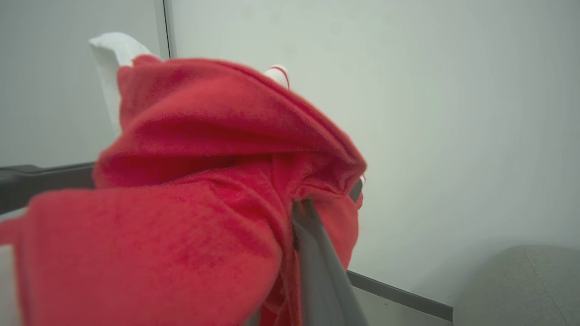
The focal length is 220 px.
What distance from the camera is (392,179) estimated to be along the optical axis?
20.61 inches

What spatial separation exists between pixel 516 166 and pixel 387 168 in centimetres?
23.9

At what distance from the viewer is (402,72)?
43.7 centimetres

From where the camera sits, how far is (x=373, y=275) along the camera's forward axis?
644 millimetres

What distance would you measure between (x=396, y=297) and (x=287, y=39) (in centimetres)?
75.1

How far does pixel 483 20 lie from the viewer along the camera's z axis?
0.349 meters

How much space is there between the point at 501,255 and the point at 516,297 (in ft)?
0.371

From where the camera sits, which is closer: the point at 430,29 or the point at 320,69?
the point at 430,29

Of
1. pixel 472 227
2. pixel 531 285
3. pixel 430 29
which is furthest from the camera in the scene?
pixel 472 227

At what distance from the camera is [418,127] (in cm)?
46.1

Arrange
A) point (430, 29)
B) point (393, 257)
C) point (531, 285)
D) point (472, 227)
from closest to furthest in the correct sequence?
point (531, 285)
point (430, 29)
point (472, 227)
point (393, 257)

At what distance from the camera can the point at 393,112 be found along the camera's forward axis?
470 millimetres

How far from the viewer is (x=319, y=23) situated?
463 mm

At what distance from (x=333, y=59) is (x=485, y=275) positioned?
548 mm

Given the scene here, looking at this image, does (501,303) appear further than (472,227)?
No

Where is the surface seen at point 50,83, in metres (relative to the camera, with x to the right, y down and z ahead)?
(-0.547, -0.221, 0.459)

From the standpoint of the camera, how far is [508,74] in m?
0.365

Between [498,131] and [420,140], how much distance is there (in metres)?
0.134

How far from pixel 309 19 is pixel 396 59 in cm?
20.6

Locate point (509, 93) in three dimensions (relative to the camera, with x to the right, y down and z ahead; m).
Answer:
(0.394, -0.158, 0.374)

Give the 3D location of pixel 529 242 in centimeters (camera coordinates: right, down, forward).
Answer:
(51.0, 13.3, 44.0)

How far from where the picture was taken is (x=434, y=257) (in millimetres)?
546
